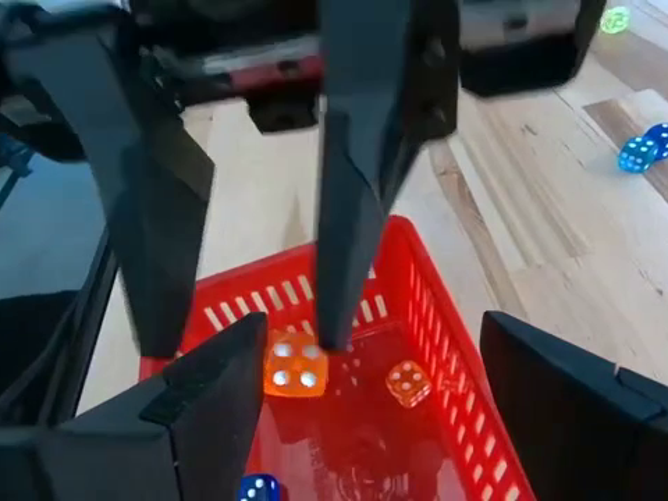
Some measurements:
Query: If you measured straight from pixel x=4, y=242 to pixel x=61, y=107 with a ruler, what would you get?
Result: 2129 mm
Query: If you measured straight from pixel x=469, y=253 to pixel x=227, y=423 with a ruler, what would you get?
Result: 184 mm
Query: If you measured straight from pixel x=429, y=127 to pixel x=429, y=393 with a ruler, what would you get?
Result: 110 mm
